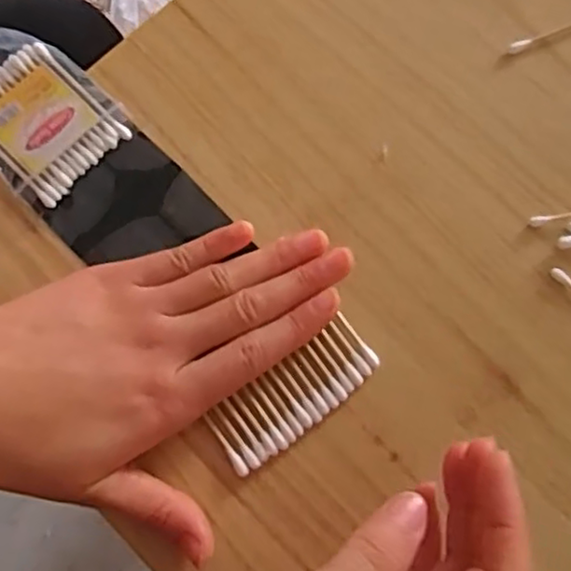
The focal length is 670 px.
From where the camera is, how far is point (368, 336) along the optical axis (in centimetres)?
29.6

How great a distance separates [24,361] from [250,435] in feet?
0.307

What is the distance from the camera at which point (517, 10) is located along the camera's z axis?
12.80 inches

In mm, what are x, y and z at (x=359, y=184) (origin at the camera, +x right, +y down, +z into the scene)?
(35, -48, 311)

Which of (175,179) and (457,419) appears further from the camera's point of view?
(175,179)

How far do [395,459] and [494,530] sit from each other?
7.4 cm

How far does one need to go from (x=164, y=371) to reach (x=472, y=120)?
18.4 cm

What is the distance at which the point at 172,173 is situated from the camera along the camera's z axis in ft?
1.058

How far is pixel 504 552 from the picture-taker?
208 millimetres

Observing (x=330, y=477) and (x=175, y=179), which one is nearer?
(x=330, y=477)

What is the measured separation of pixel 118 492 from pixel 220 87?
19.0 centimetres

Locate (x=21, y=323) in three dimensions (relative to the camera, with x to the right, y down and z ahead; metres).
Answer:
(-0.101, 0.014, 0.268)

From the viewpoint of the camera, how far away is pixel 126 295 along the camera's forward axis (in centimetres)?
28.5

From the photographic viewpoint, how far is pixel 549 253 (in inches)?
11.69

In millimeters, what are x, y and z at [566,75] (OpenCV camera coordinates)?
(141, -105, 317)

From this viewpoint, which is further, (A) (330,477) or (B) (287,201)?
(B) (287,201)

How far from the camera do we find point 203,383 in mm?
276

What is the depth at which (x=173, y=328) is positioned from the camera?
281 millimetres

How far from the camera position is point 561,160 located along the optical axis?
1.004ft

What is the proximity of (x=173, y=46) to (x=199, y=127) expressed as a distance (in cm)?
4.8

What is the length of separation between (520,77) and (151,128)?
0.184 m
